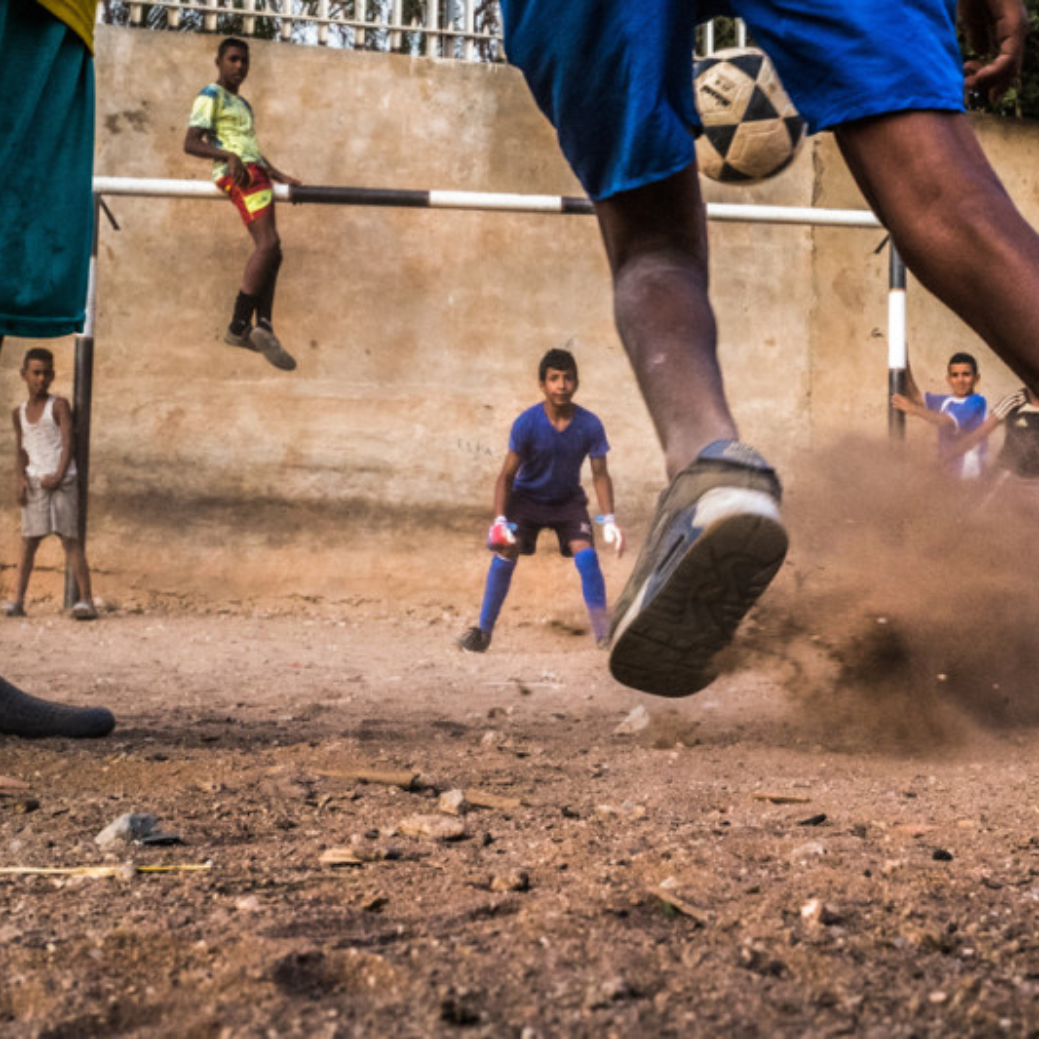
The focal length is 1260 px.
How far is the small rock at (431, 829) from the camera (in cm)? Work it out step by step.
Opposite edges: (398, 827), (466, 827)
Real size ≈ 8.1 cm
Size in pixels = 466 − 398 = 68 px
Distance = focal length × real size / size in pixels = 1260 × 8.1 / 68 = 150.1 cm
